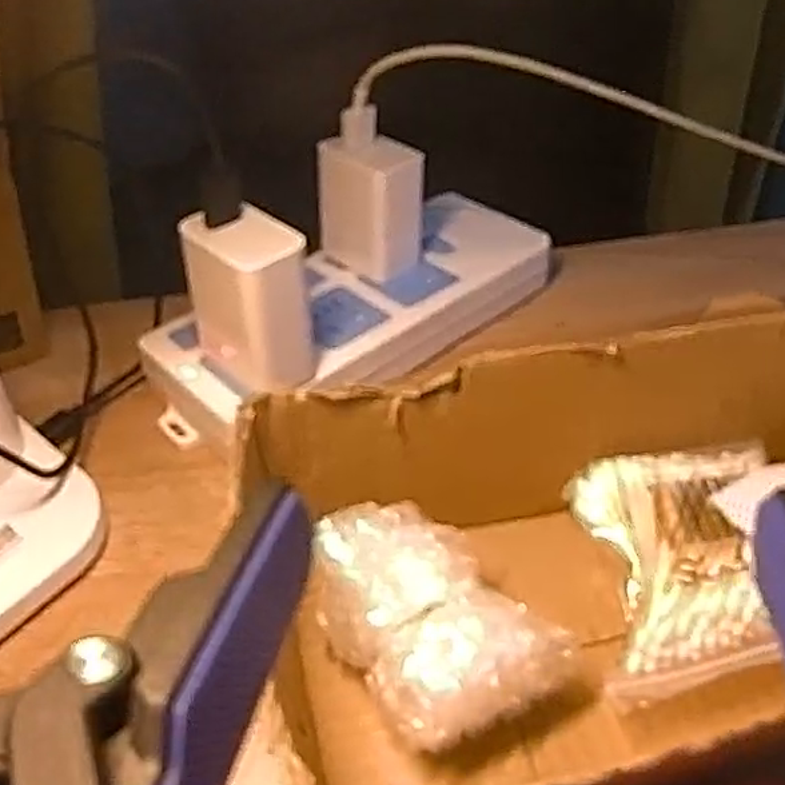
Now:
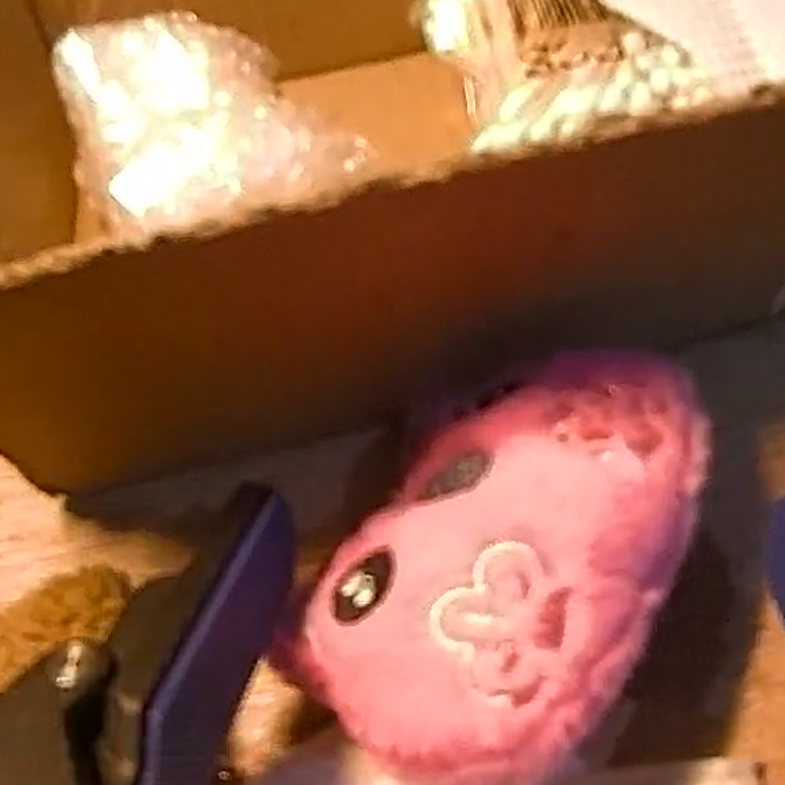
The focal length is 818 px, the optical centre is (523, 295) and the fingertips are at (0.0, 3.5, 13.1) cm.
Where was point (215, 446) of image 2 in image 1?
out of view
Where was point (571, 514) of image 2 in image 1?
out of view
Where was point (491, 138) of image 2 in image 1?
[650, 633]
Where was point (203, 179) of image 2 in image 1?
[465, 675]
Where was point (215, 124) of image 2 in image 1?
[469, 627]
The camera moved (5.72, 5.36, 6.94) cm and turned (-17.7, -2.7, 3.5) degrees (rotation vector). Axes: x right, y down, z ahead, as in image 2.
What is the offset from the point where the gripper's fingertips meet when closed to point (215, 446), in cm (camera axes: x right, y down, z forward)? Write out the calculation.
In image 1: out of view, so can't triangulate
Depth by eye ≈ 13.6 cm
Right of the camera ≈ -5.5 cm
Down from the camera ≈ 2.7 cm
From the fingertips = (right, down, depth) - fingertips = (-5.5, 2.7, 13.6) - (0.0, 3.5, 13.1) = (-5.5, -0.8, 0.5) cm
Between the fingers? no
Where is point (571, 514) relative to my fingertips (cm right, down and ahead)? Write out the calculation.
In image 1: out of view, so can't triangulate
Depth by eye ≈ 10.2 cm
Right of the camera = (x - centre x) · depth / focal length = (571 - 523) · 10.2 / 818 = 0.6 cm
Down from the camera = (y - centre y) · depth / focal length = (514 - 295) · 10.2 / 818 = 2.7 cm
From the fingertips = (right, down, depth) - fingertips = (0.6, 2.7, 10.2) - (0.0, 3.5, 13.1) = (0.6, -0.8, -2.9) cm
Between the fingers? maybe
